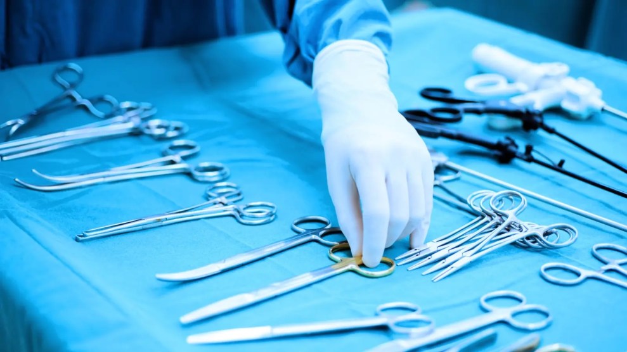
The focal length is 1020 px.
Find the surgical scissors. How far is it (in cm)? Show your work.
Position in the image: (331, 326)
Endpoints: (187, 340), (428, 317)
Span in pixels = sqrt((428 - 187)**2 + (340 - 317)**2) = 242 px
Real span ~ 18.1 cm
Distance from the camera = focal length * real span / span in pixels = 1020 * 18.1 / 242 = 76.3 cm
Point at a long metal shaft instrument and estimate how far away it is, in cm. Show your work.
Position in the image: (537, 196)
Endpoints: (444, 162), (626, 229)
Span in pixels = sqrt((626 - 444)**2 + (229 - 162)**2) = 194 px
Real span ~ 18.0 cm
Distance from the camera = focal length * real span / span in pixels = 1020 * 18.0 / 194 = 94.6 cm
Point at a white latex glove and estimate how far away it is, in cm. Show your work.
Position in the image: (371, 152)
Endpoints: (343, 42), (392, 243)
Span in pixels = sqrt((392 - 343)**2 + (243 - 42)**2) = 207 px
Real span ~ 17.9 cm
Distance from the camera = focal length * real span / span in pixels = 1020 * 17.9 / 207 = 88.2 cm
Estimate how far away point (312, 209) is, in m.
0.950
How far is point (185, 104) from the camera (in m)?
1.193
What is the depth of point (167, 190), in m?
0.987
